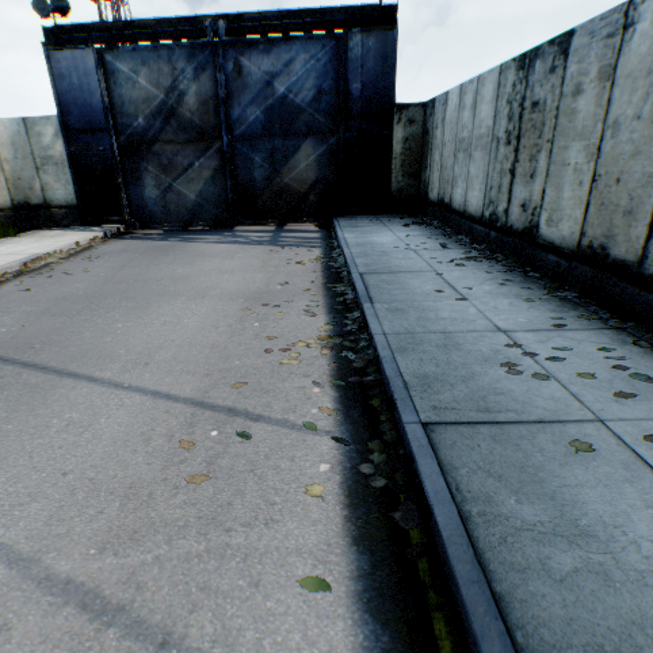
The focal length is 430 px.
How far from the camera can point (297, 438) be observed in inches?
140

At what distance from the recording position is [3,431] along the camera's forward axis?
3621 mm

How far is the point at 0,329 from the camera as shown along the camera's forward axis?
237 inches

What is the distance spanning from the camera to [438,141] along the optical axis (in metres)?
13.1

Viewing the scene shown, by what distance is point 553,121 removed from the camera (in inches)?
276

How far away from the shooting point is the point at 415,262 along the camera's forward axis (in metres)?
8.63

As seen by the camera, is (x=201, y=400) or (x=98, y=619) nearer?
(x=98, y=619)

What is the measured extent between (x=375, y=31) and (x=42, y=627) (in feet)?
52.7

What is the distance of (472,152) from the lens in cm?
1043

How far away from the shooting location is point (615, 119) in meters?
5.65

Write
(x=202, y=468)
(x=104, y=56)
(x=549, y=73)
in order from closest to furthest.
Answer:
(x=202, y=468) < (x=549, y=73) < (x=104, y=56)

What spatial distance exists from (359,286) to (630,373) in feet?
12.6

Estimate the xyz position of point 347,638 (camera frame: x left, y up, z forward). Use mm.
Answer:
(-95, -1504, 2032)

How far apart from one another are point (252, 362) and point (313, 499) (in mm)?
2297

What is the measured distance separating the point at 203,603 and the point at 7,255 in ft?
38.2

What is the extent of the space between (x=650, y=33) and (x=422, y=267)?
4.11 meters

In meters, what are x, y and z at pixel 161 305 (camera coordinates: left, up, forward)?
(2.74, 0.34, 7.00)

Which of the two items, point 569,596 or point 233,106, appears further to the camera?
point 233,106

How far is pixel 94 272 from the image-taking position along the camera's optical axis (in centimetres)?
930

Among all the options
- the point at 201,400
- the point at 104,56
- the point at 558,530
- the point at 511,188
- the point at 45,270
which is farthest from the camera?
the point at 104,56

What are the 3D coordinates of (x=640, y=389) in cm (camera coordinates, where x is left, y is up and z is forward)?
(-265, -55, 391)

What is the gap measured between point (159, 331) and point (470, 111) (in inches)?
346

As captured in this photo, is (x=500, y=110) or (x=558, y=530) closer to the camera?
(x=558, y=530)
